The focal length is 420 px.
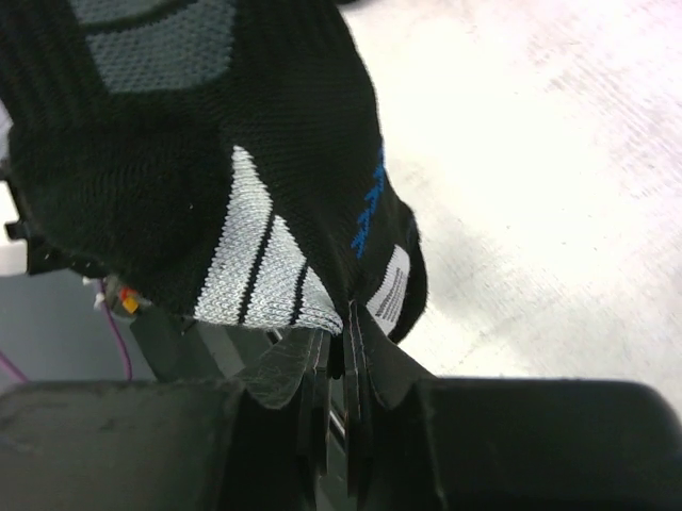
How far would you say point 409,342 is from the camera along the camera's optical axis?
1.106 ft

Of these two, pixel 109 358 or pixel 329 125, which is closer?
pixel 329 125

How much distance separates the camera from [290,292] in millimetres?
110

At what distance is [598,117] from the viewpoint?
0.967 ft

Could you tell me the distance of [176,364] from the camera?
42.0 centimetres

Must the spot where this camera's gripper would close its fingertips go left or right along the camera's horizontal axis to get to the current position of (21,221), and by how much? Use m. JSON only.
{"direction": "left", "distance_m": 0.214}

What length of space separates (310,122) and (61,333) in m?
0.512

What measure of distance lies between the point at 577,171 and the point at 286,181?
0.887 feet

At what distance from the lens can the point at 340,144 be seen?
11.2 centimetres

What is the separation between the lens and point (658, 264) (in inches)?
10.96

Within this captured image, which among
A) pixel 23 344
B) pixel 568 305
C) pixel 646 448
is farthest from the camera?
pixel 23 344

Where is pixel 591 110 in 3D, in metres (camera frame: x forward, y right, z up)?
(0.296, 0.181, 0.103)

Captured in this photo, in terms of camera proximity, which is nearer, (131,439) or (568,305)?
(131,439)

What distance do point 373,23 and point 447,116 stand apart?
109 mm

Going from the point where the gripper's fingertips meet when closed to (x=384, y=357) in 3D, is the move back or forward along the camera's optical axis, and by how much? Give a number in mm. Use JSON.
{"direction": "back", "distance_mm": 58}

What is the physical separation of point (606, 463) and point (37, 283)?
2.001 feet

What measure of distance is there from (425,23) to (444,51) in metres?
0.031

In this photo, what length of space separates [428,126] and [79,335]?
440 mm

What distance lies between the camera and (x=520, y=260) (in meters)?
0.310

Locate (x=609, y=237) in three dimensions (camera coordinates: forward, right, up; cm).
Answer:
(28.9, 18.8, 1.1)

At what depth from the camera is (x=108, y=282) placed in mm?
452

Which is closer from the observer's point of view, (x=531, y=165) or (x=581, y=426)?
(x=581, y=426)

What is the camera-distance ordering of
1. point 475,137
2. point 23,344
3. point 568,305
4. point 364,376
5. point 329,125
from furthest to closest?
point 23,344 > point 475,137 > point 568,305 > point 329,125 > point 364,376

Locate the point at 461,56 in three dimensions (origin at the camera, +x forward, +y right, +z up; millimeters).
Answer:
(331, 98, 157)

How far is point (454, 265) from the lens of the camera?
0.327 m

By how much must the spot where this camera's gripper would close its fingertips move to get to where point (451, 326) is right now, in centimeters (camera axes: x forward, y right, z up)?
(17.7, 9.0, -3.8)

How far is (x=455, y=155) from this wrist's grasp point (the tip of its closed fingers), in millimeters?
226
